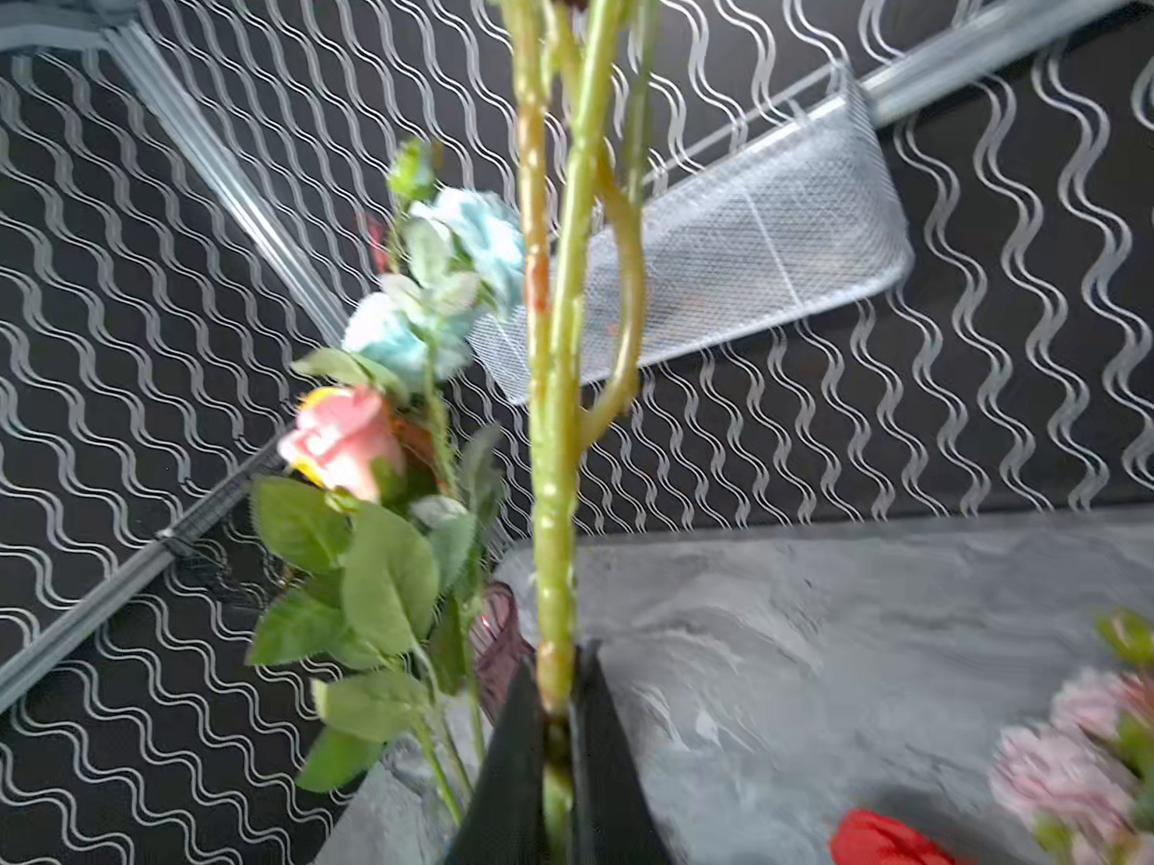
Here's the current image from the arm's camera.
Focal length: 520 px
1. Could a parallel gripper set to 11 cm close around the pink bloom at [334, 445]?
yes
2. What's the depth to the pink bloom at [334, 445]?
approx. 9.1 in
